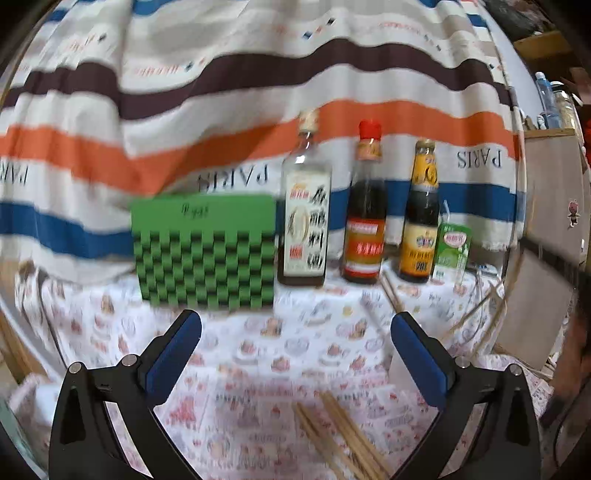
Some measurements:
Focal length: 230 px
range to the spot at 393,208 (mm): 356
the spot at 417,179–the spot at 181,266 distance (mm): 366
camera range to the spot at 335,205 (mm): 338
